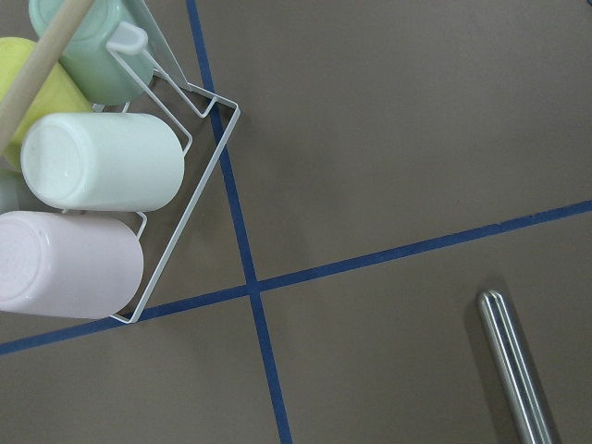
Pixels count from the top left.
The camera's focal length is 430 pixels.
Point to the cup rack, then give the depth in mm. 187,215, 404 millimeters
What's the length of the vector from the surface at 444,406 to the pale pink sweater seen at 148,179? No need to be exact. This photo doesn't show any pale pink sweater.
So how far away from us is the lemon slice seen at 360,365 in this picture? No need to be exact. I can't tell, because I don't see any lemon slice.
